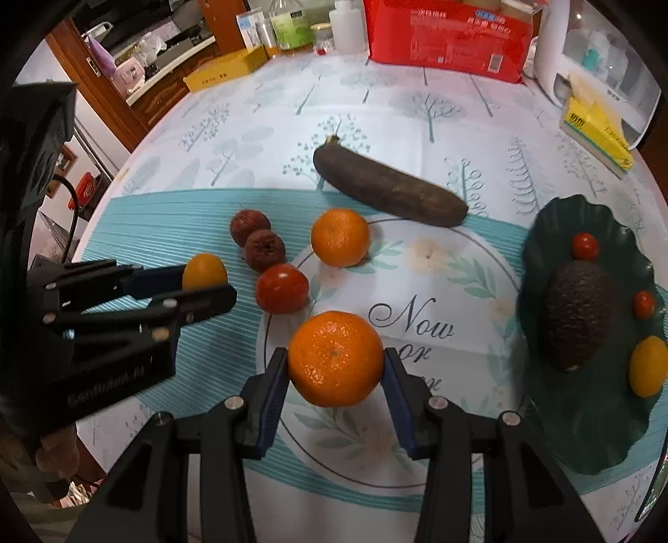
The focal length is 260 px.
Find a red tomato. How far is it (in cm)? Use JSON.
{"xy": [282, 289], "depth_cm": 15.5}
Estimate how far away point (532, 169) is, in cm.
18.8
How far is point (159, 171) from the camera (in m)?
0.281
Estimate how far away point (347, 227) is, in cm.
15.5
